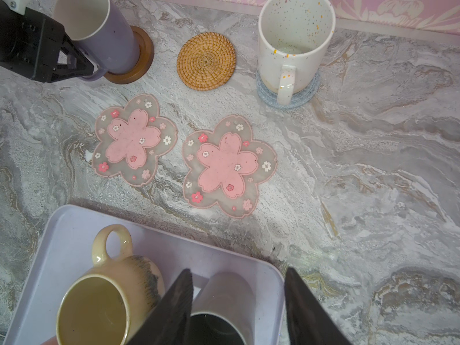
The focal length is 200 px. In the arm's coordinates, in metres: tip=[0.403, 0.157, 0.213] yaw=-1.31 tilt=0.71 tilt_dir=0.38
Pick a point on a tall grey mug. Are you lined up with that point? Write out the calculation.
Tall grey mug: pixel (113, 43)
Spot straight below the gripper: (248, 238)
Offset right in the image ~ -0.197 m
Offset up in the image ~ 0.271 m
Image right, in the arm's axes = (cos(yaw), sin(yaw)) = (cos(-1.31), sin(-1.31)) = (0.258, -0.966)
Image up, in the arm's axes = (-sin(yaw), cos(yaw)) = (0.966, 0.258)
Move = offset right * image right + offset up * image up = -0.197 * (0.258, -0.966) + 0.271 * (0.966, 0.258) = (0.211, 0.260) m
New position = tip + move = (0.403, 0.157) + (0.211, 0.260) = (0.614, 0.417) m
Length of the move = sqrt(0.211**2 + 0.260**2) = 0.335 m
Lined up (within 0.02 m)? 0.335 >= 0.02, so no
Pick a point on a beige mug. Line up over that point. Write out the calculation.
Beige mug: pixel (109, 300)
Spot straight below the gripper: (248, 238)
Offset right in the image ~ -0.187 m
Offset up in the image ~ -0.071 m
Image right, in the arm's axes = (cos(yaw), sin(yaw)) = (cos(-1.31), sin(-1.31)) = (0.258, -0.966)
Image up, in the arm's axes = (-sin(yaw), cos(yaw)) = (0.966, 0.258)
Move = offset right * image right + offset up * image up = -0.187 * (0.258, -0.966) + (-0.071) * (0.966, 0.258) = (-0.117, 0.162) m
New position = tip + move = (0.403, 0.157) + (-0.117, 0.162) = (0.286, 0.319) m
Length of the move = sqrt((-0.117)**2 + 0.162**2) = 0.200 m
Lined up already (within 0.02 m)? 0.200 >= 0.02, so no
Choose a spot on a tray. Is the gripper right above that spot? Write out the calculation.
Tray: pixel (63, 255)
Spot straight below the gripper: (248, 238)
Offset right in the image ~ -0.296 m
Offset up in the image ~ -0.023 m
Image right, in the arm's axes = (cos(yaw), sin(yaw)) = (cos(-1.31), sin(-1.31)) = (0.258, -0.966)
Image up, in the arm's axes = (-sin(yaw), cos(yaw)) = (0.966, 0.258)
Move = offset right * image right + offset up * image up = -0.296 * (0.258, -0.966) + (-0.023) * (0.966, 0.258) = (-0.099, 0.280) m
New position = tip + move = (0.403, 0.157) + (-0.099, 0.280) = (0.304, 0.437) m
Length of the move = sqrt((-0.099)**2 + 0.280**2) = 0.297 m
Lined up (within 0.02 m)? 0.297 >= 0.02, so no
